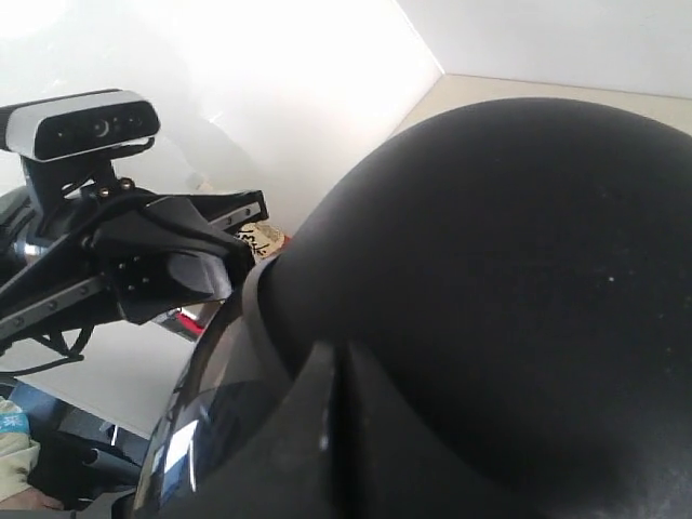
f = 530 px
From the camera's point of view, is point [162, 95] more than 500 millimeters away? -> yes
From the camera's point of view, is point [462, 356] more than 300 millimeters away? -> no
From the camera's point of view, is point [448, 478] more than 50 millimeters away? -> yes
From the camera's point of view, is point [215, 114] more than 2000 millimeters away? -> no
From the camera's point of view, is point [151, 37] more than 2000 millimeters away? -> no
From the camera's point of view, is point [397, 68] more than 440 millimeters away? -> yes
